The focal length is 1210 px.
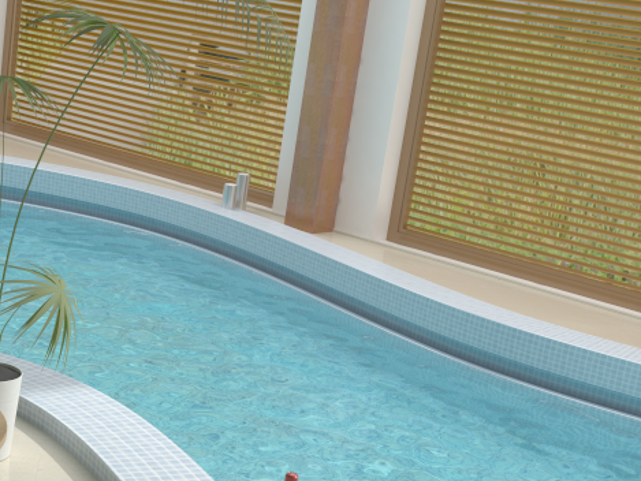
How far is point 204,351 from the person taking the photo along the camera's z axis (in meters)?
7.10

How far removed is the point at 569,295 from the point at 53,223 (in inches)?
165

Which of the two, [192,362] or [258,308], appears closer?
[192,362]

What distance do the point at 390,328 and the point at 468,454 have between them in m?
2.29

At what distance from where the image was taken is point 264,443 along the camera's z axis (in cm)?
579

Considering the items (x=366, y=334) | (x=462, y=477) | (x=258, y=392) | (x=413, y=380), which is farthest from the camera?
(x=366, y=334)

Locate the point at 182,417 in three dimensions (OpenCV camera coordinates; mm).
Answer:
(-685, 878, 5967)

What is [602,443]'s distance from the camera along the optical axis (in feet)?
21.5

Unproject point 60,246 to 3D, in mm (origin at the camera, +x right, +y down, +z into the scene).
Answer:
(-1975, 48, 9204)

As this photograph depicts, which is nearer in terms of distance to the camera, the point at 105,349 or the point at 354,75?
the point at 105,349

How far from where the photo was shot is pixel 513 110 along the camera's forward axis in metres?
9.60

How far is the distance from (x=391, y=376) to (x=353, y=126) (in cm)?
323

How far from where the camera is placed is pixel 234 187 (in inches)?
391

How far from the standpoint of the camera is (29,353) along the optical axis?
21.6ft

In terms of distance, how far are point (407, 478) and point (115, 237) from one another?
15.8 feet

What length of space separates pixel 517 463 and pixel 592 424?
1.00 m

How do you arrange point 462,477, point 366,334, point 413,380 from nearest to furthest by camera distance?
1. point 462,477
2. point 413,380
3. point 366,334

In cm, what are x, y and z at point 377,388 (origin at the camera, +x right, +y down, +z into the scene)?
(33, 85, 691)

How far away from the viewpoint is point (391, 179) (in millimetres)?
9909

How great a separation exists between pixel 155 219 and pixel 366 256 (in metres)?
2.03

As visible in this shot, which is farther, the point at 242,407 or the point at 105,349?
the point at 105,349

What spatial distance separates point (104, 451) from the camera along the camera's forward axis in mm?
4515

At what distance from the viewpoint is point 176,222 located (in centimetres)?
1000
